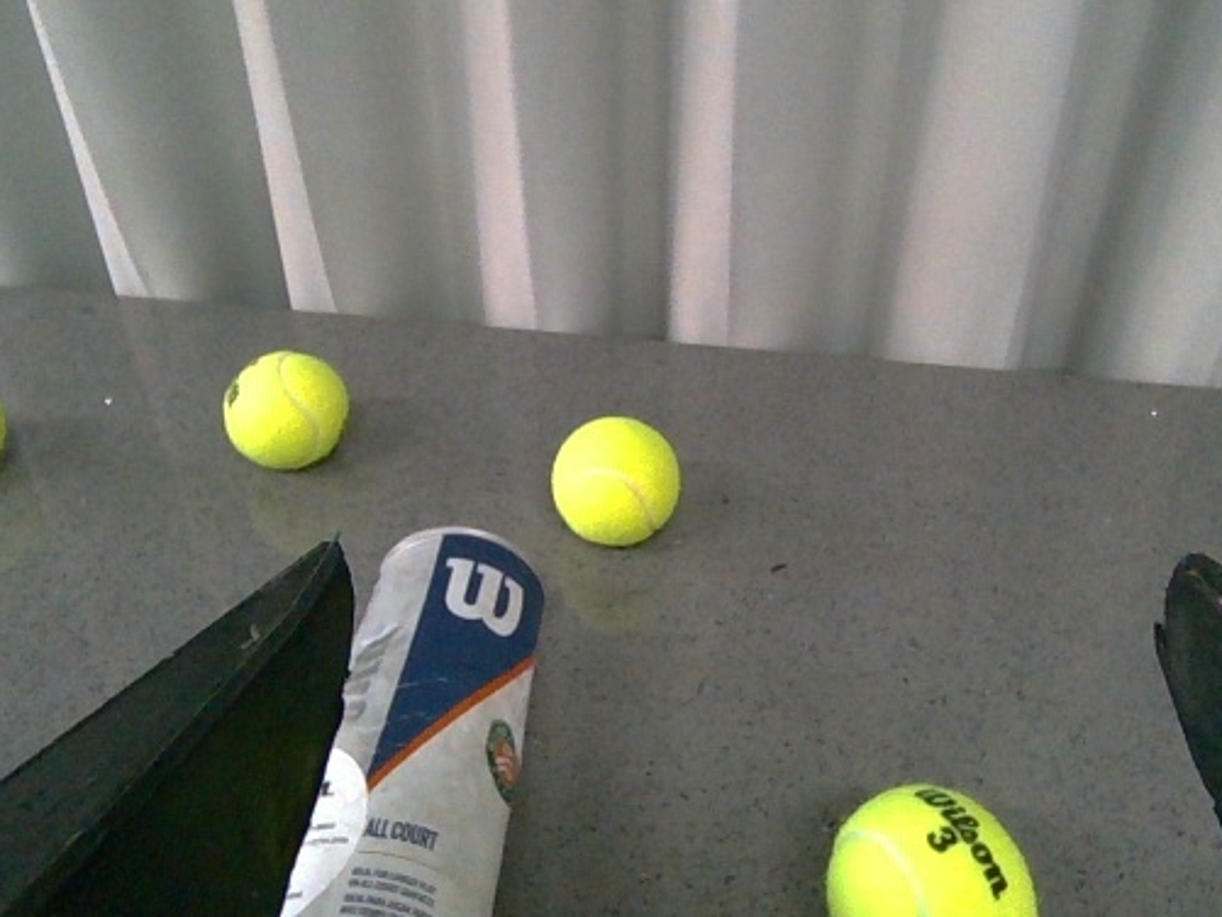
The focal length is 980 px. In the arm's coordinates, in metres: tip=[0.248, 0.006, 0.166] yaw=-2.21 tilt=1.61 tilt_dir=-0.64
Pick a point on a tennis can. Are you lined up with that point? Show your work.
Tennis can: at (437, 727)
Going straight down, the gripper lands: below the image
Offset right in the image ≈ -0.091 m
Offset up in the image ≈ 0.161 m
Image right, in the arm's axes = (cos(yaw), sin(yaw)) = (cos(-2.21), sin(-2.21)) = (-0.597, -0.803)
Image up, in the arm's axes = (-sin(yaw), cos(yaw)) = (0.803, -0.597)
Move = offset right * image right + offset up * image up = -0.091 * (-0.597, -0.803) + 0.161 * (0.803, -0.597) = (0.184, -0.023) m
New position = tip + move = (0.248, 0.006) + (0.184, -0.023) = (0.432, -0.017) m
Length of the move = sqrt(0.184^2 + (-0.023)^2) = 0.185 m
Lined up (within 0.02 m)? 0.185 >= 0.02, so no
